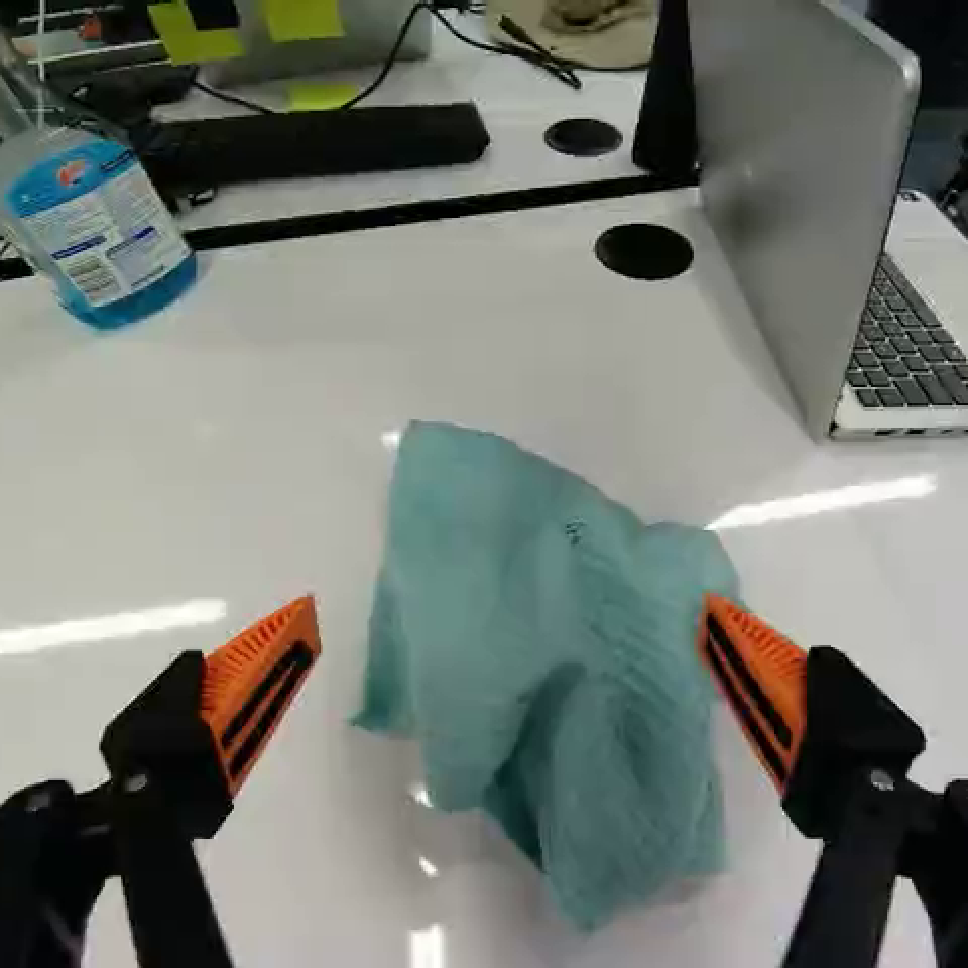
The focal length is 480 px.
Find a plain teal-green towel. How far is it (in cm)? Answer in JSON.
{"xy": [555, 664], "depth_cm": 18.4}
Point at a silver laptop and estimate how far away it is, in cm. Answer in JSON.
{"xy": [809, 182], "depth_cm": 24.5}
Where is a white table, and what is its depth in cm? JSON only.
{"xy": [81, 466], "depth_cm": 32.4}
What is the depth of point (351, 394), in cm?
35.6
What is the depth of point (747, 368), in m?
0.36
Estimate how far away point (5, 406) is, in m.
0.35
